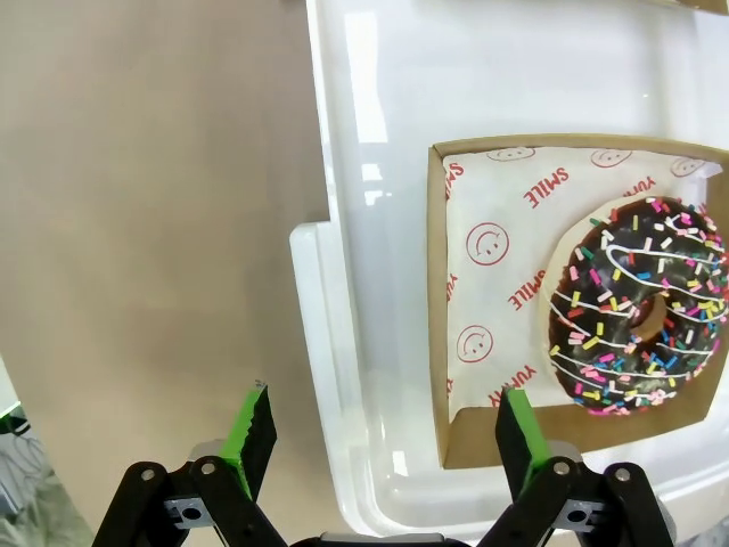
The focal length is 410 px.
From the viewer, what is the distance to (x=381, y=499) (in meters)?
0.20

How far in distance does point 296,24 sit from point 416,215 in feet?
0.32

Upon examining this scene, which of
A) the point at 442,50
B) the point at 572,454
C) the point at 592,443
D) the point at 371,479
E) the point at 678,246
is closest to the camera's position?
the point at 572,454

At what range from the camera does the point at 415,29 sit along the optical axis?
0.14m

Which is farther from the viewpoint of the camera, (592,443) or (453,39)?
(592,443)

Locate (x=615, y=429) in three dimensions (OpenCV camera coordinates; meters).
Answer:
(0.117, 0.068, 0.161)

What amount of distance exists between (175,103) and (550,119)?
0.532 ft

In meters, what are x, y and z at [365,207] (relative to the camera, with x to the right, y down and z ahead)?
(0.000, -0.029, 0.161)

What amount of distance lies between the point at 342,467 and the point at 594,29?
8.90 inches

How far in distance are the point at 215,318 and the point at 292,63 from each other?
0.12 metres

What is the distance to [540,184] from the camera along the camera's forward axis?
6.06 inches

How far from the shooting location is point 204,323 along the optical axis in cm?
19.5

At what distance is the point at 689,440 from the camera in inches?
7.47

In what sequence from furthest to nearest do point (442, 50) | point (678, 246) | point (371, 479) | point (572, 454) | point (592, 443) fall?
point (371, 479), point (592, 443), point (442, 50), point (678, 246), point (572, 454)

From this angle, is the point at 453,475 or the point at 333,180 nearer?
the point at 333,180

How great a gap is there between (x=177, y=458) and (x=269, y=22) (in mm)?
248

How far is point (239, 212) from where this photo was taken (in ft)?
0.58

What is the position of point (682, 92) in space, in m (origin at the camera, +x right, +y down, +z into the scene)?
(0.145, -0.087, 0.134)

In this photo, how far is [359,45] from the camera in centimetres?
14.1

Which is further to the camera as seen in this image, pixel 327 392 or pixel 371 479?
pixel 371 479

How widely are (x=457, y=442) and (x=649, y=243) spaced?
0.12 metres

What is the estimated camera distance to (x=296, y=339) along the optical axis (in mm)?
193

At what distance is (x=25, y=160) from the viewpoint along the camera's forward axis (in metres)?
0.17
